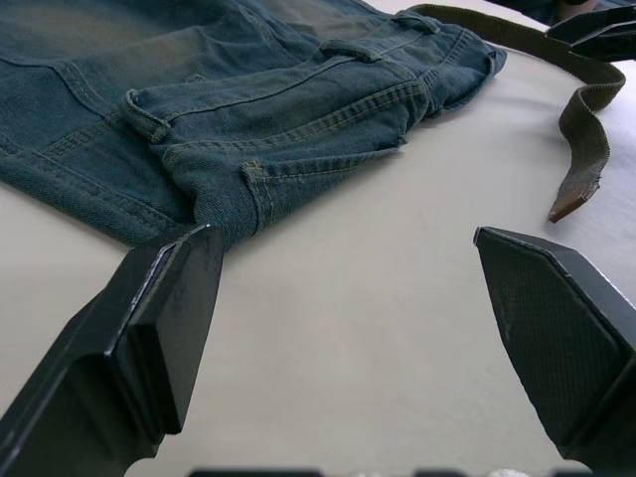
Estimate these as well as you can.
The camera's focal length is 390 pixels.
Question: Is the surface at (374,74) in excess of 200 mm from the lens?
1. No
2. Yes
Answer: 2.

Question: Estimate depth: the surface at (385,181).
1. 264 mm
2. 452 mm
Answer: 1.

Question: Which is at less depth: the surface at (86,234) or the surface at (155,292)?
1. the surface at (155,292)
2. the surface at (86,234)
Answer: 1.

Question: Estimate how far from the lens the surface at (216,101) is.
1. 406 mm
2. 612 mm
3. 179 mm
4. 269 mm
Answer: 4.

Question: Which of the two, the surface at (188,106) or the surface at (239,190), is further from the camera?
1. the surface at (188,106)
2. the surface at (239,190)
Answer: 1.

Question: In three-dimensional space, how far apart are the surface at (155,292) and the surface at (239,190)?
1. 101 mm
2. 70 mm
3. 146 mm
Answer: 3.

